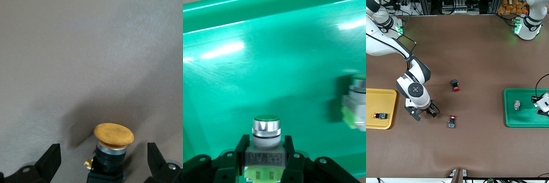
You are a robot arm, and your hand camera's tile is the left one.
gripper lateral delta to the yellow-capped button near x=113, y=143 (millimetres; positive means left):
-10
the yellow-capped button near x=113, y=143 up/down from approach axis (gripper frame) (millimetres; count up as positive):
19
